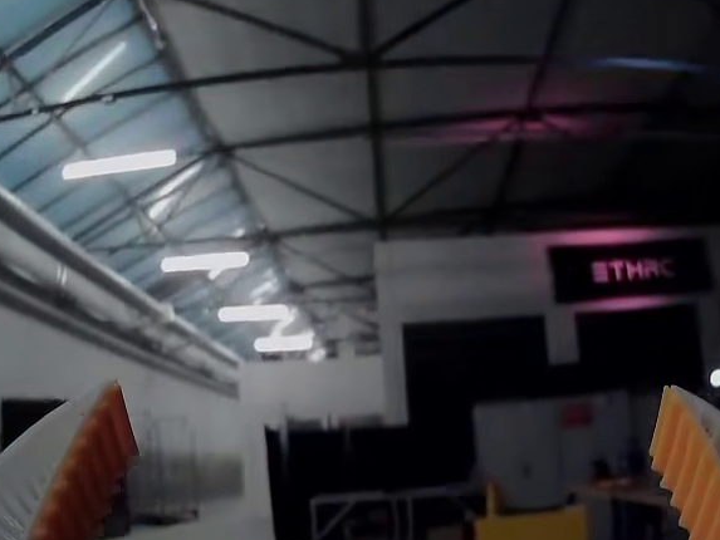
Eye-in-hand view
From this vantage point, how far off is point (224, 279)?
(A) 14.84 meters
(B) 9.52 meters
(B) 9.52 meters

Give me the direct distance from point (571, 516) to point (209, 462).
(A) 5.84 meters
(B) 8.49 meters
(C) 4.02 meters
(A) 5.84 meters

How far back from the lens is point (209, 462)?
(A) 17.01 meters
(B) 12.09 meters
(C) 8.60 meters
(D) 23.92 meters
(C) 8.60 meters

